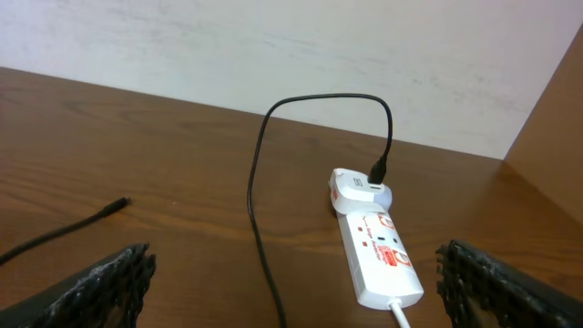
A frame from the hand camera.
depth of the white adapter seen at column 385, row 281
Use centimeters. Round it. about 28 cm
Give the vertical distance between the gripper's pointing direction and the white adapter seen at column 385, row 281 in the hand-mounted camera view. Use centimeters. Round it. down: 15 cm
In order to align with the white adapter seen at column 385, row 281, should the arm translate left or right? right
